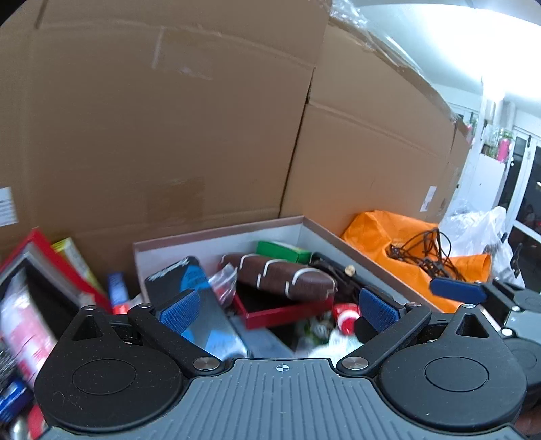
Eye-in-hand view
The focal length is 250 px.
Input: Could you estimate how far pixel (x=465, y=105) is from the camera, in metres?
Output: 1.984 m.
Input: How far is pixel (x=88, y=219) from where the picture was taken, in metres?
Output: 0.210 m.
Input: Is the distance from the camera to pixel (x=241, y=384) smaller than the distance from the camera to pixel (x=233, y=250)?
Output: Yes.
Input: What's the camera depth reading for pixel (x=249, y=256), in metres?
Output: 0.291 m.
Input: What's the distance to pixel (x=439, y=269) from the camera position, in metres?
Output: 0.519 m.
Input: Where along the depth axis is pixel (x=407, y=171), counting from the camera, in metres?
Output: 0.557 m.
